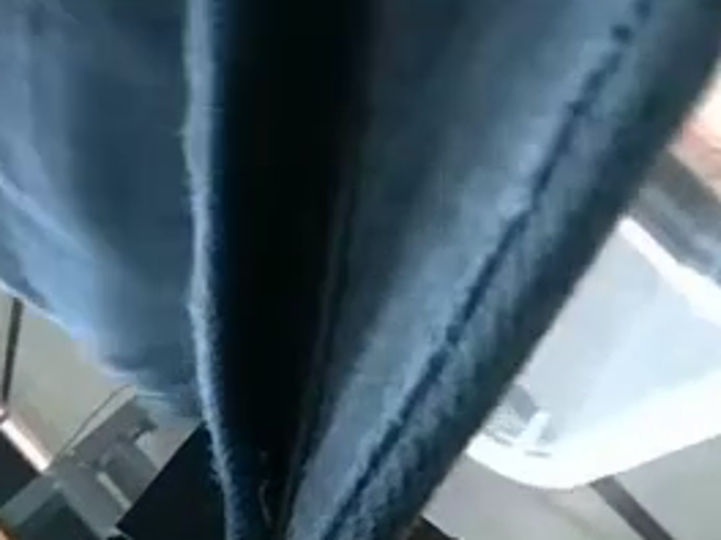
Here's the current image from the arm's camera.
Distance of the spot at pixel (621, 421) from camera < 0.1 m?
no
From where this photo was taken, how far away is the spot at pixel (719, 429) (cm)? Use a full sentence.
The depth of the spot at pixel (719, 429) is 24 cm.
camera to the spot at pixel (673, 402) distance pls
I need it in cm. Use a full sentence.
The camera is separated from the spot at pixel (673, 402) by 24 cm.
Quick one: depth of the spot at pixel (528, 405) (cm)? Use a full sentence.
The z-distance from the camera to the spot at pixel (528, 405) is 30 cm.
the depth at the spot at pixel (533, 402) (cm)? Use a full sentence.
Seen from the camera, the spot at pixel (533, 402) lies at a depth of 30 cm.
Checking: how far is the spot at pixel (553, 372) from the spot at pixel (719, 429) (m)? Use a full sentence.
The distance from the spot at pixel (553, 372) to the spot at pixel (719, 429) is 0.08 m.
